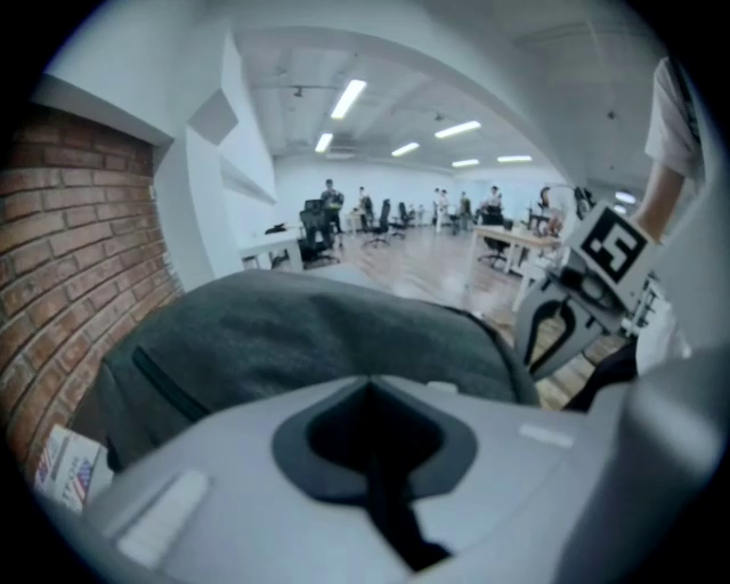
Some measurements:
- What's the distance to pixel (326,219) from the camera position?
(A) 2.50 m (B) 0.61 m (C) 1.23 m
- A
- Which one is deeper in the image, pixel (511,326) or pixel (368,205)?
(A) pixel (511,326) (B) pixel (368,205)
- B
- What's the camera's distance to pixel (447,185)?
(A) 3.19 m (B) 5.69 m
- B
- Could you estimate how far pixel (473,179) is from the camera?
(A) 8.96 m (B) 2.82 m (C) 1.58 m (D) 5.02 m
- D
